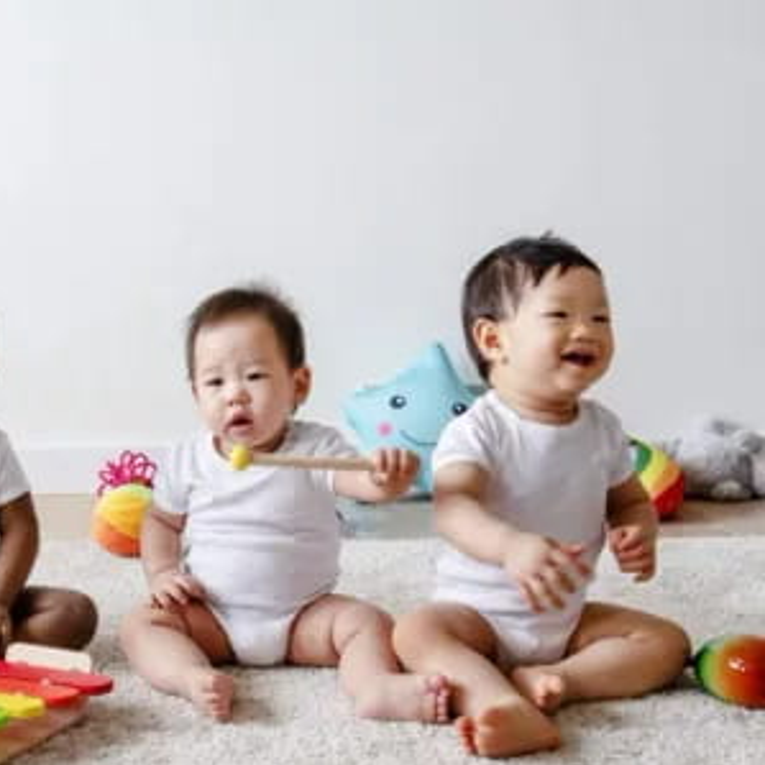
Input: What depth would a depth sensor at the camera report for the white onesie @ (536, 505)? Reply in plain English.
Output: Estimated at 2.11 metres.
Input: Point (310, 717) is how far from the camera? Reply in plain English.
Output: The depth is 2.05 metres.
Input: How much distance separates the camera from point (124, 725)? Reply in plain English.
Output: Point (124, 725) sits about 2.05 metres away.
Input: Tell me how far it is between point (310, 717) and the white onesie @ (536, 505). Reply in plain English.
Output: Roughly 0.31 metres in a straight line.
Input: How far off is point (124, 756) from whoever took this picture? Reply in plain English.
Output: It's roughly 1.97 metres from the lens.
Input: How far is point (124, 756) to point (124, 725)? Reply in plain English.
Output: It's about 0.08 metres.
